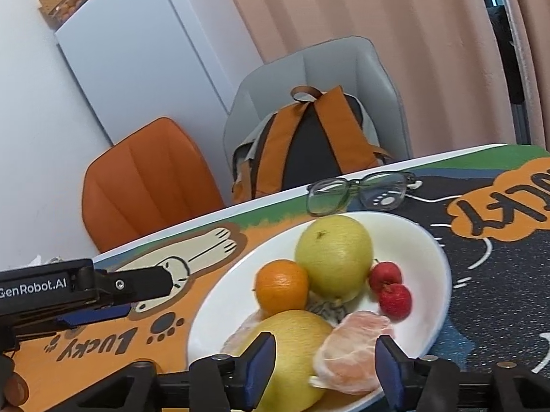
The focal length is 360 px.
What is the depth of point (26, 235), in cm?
79.3
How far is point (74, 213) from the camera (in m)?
0.982
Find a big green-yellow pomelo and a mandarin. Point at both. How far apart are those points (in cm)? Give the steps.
Big green-yellow pomelo: pixel (335, 256), depth ≈ 25.8 cm
Mandarin: pixel (281, 287), depth ≈ 23.8 cm
Difference across the image ≈ 4.1 cm
Depth difference = 25.8 - 23.8 = 2.0 cm
Straight-line distance = √(difference across the image² + depth difference²) = √(4.1² + 2.0²) = 4.6 cm
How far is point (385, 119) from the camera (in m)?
0.681
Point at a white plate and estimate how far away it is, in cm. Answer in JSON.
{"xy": [434, 245], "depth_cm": 24.9}
